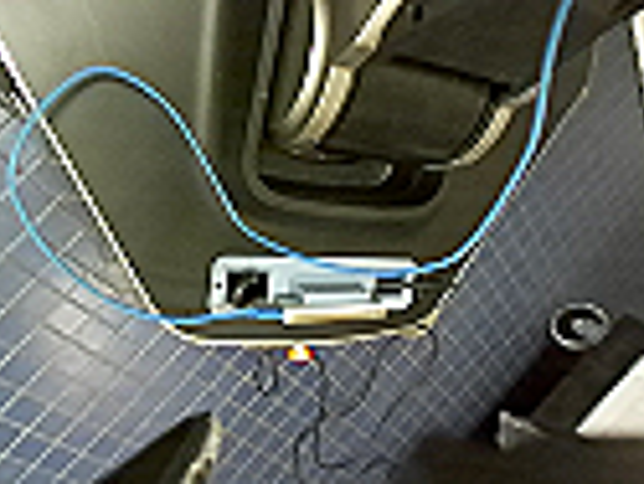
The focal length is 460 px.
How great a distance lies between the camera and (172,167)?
340 millimetres

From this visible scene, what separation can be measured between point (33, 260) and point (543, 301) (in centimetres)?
118.6

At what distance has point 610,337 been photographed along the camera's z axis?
1.154 meters

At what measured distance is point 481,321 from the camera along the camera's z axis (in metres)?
1.162

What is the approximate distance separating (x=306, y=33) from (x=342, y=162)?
171mm

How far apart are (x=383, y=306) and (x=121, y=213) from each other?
246 millimetres

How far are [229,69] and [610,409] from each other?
1.122m

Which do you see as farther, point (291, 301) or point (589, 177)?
point (589, 177)

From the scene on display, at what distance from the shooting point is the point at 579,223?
1.226 meters

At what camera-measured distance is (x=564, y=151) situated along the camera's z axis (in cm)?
110.0

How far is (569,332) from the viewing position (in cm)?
128.6

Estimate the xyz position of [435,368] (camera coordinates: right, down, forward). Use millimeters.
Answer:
(270, 305, 1134)

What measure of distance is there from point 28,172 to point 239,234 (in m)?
0.370

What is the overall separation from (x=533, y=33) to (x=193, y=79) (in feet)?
0.723

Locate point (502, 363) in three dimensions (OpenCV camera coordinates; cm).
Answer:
(47.5, 32.3, 126.6)

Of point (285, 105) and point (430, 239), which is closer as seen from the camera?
point (285, 105)

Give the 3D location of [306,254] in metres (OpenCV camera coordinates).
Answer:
(-0.015, 0.012, 0.415)

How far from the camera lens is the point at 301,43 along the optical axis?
0.309 m

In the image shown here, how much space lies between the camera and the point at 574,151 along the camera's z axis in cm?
111.8

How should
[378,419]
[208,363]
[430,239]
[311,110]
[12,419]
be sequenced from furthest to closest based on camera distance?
[378,419] > [208,363] > [12,419] > [430,239] > [311,110]

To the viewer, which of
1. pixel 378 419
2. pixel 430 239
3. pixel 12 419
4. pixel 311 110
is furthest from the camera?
pixel 378 419

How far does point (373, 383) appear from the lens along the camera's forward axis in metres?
1.047
